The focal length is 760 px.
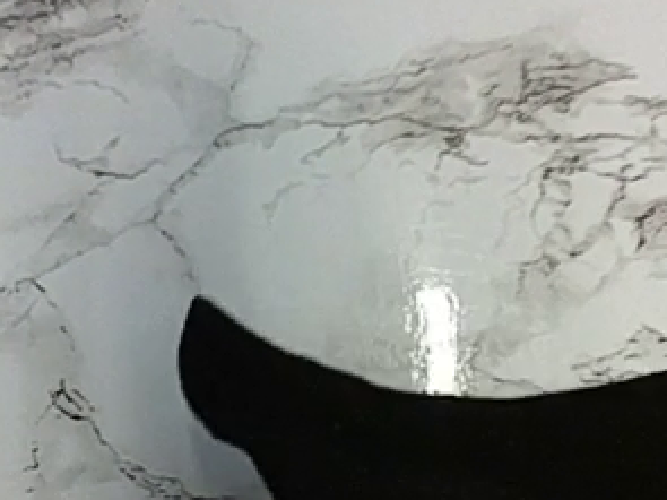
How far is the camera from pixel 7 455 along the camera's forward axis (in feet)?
0.677

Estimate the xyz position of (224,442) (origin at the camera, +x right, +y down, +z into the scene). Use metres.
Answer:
(-0.031, 0.053, 0.207)

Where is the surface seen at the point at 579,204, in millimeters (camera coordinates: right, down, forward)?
(74, -14, 222)

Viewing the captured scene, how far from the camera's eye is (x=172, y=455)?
206 millimetres

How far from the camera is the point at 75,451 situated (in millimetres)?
206

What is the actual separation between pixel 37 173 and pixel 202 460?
10.2 cm

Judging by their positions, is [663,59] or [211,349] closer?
[211,349]

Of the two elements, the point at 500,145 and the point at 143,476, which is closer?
the point at 143,476

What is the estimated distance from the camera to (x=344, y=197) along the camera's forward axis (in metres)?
0.223

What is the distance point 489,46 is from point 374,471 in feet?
0.445

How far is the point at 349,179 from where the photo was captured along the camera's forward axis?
0.737 ft

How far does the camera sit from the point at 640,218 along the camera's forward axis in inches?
8.72

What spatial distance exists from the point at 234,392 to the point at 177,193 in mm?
61

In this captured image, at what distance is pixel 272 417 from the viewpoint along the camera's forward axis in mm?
208

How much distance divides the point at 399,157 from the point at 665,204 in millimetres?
85

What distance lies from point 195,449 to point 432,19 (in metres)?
0.151

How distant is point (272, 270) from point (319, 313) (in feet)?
0.061

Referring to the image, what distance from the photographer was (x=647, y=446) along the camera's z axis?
20.4 centimetres

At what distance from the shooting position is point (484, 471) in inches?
8.01

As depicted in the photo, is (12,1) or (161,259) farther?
(12,1)

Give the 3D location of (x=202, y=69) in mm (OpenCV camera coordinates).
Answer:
(-42, -57, 234)
